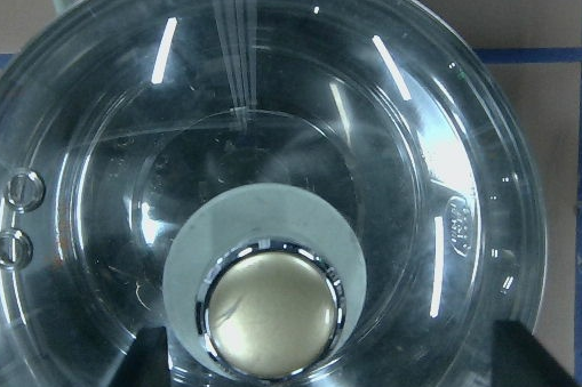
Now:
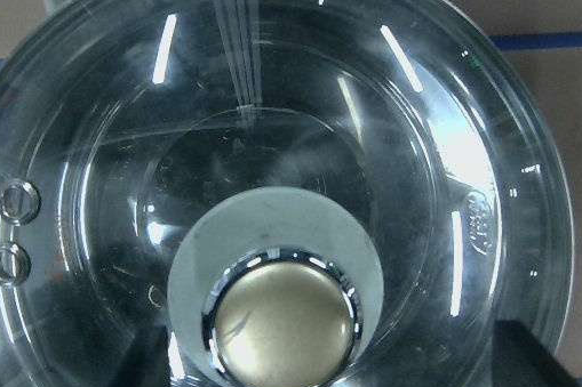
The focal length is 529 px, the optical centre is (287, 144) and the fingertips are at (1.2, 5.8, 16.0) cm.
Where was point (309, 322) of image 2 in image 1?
[296, 309]
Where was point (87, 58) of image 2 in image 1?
[92, 57]
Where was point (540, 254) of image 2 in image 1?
[516, 258]
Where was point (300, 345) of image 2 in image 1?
[286, 330]
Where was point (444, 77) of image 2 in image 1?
[430, 86]
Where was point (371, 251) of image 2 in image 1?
[356, 246]
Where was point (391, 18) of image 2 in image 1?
[382, 29]
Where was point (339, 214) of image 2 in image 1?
[326, 210]
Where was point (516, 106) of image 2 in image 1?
[497, 117]
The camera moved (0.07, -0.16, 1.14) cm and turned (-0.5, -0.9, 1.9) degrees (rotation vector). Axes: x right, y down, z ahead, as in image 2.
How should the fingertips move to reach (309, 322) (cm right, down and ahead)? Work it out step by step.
In image 1: (296, 309)
Lens distortion: small
With the camera's turn undone = (296, 309) rotated by (0.5, 0.9, -1.9) degrees = (310, 303)
Disparity in y = 303 - 322 = -19 px
Pixels from centre = 303 - 144 = 159 px
Depth = (focal length * move down - pixels from centre * move ahead) / disparity = (529 * (-0.16) - 159 * 1.14) / (-19) = (-84.64 - 181.26) / (-19) = -265.9 / (-19) = 14.0 cm
Right of the camera = (x - centre x) * depth / focal length = (309 - 287) * 14.0 / 529 = 0.6 cm
Down from the camera = (y - centre y) * depth / focal length = (322 - 144) * 14.0 / 529 = 4.7 cm
From the fingertips = (right, down, depth) - fingertips = (0.6, 4.7, 14.0) - (1.2, 5.8, 16.0) = (-0.6, -1.1, -2.0) cm
Is that point where the fingertips would close? maybe
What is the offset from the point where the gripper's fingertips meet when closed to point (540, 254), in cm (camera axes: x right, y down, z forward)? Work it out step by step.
In image 1: (516, 258)
Lens distortion: small
With the camera's turn undone = (516, 258) rotated by (0.5, 0.9, -1.9) degrees = (529, 246)
Disparity in x = 529 - 540 = -11 px
Pixels from centre = 529 - 287 = 242 px
Depth = (focal length * move right - pixels from centre * move ahead) / disparity = (529 * 0.07 - 242 * 1.14) / (-11) = (37.03 - 275.88) / (-11) = -238.85 / (-11) = 21.7 cm
Right of the camera = (x - centre x) * depth / focal length = (540 - 287) * 21.7 / 529 = 10.4 cm
Down from the camera = (y - centre y) * depth / focal length = (254 - 144) * 21.7 / 529 = 4.5 cm
From the fingertips = (right, down, depth) - fingertips = (10.4, 4.5, 21.7) - (1.2, 5.8, 16.0) = (9.2, -1.3, 5.7) cm
Is that point where the fingertips would close? no
